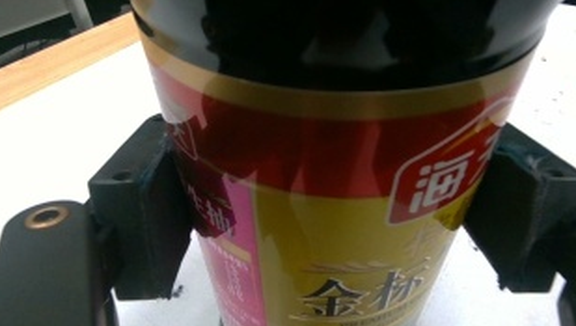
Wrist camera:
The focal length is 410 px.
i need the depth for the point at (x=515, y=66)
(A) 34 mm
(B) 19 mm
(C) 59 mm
(C)
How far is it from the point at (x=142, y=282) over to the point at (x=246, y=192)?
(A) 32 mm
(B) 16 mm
(A)
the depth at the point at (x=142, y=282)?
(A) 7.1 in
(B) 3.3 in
(B)
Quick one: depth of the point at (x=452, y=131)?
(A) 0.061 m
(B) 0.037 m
(A)
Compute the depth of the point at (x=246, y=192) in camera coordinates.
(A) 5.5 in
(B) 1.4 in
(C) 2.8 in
(C)
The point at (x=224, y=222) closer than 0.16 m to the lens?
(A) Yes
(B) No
(A)
